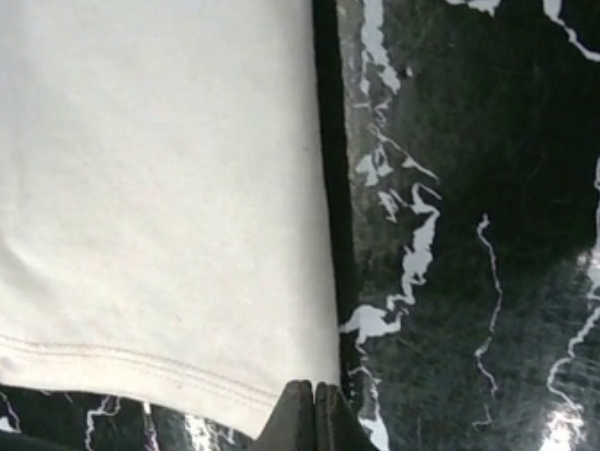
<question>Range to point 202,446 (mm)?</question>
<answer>220</answer>
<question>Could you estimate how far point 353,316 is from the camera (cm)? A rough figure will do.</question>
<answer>17</answer>
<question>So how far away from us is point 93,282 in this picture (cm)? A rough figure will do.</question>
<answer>19</answer>
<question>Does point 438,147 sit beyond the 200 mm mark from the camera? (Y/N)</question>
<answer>N.</answer>
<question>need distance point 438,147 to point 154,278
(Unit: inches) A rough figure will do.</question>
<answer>3</answer>
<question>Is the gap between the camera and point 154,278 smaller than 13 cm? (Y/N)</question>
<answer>N.</answer>
